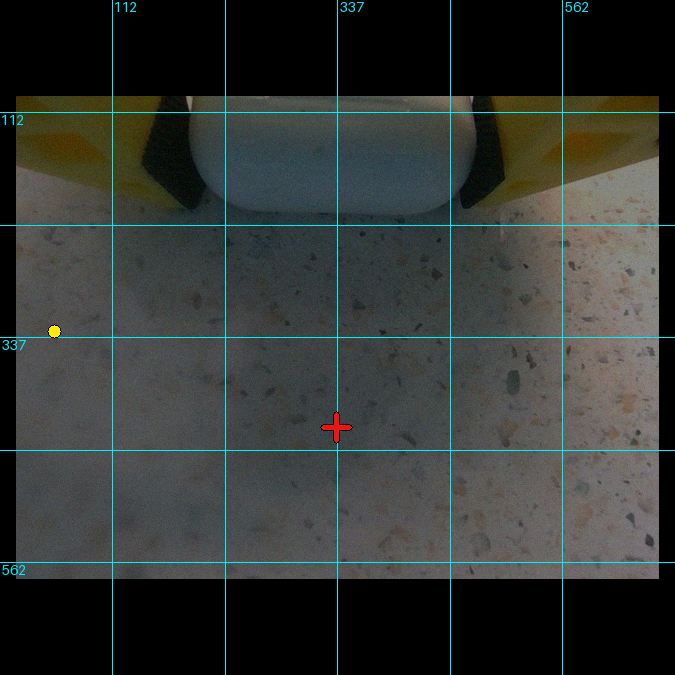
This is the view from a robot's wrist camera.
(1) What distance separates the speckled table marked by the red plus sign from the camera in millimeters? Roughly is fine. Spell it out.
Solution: Eighty-one millimetres
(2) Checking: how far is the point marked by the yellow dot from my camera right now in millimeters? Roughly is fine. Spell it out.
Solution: Eighty-one millimetres
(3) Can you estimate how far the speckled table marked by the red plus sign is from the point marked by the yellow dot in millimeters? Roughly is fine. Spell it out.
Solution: Sixty-two millimetres
